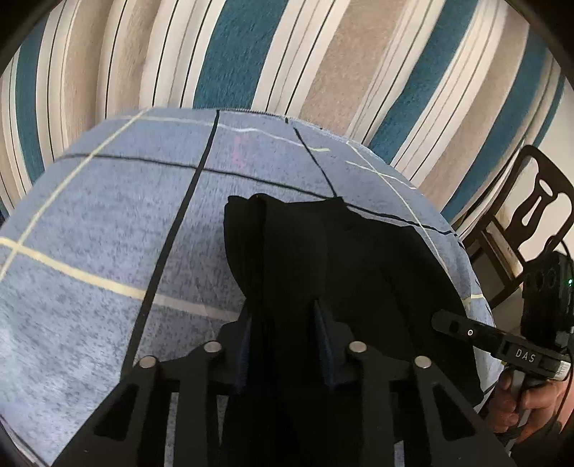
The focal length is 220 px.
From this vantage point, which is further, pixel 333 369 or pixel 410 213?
pixel 410 213

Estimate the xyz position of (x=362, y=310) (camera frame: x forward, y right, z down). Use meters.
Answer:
(0.149, 0.058, 0.047)

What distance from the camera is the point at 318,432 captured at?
0.250 feet

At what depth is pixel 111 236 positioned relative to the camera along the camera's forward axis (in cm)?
13.3

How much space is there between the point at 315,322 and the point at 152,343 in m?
0.094

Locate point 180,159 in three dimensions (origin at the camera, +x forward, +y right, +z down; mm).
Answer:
(223, -120, -101)

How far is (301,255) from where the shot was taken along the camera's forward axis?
0.135 metres

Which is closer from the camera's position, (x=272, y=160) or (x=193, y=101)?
(x=272, y=160)

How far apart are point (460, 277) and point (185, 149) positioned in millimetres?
427

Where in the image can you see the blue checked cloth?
(89, 223)

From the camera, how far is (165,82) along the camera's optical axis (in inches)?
13.51

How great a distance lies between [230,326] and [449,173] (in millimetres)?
777

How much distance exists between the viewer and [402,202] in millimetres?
341

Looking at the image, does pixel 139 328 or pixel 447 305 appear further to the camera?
pixel 447 305

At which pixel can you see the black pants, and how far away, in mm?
[344, 259], 178 mm

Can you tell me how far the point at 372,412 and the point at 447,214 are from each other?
3.125 feet

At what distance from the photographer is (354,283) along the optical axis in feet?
0.539

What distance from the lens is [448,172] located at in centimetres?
54.8

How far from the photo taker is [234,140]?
291mm
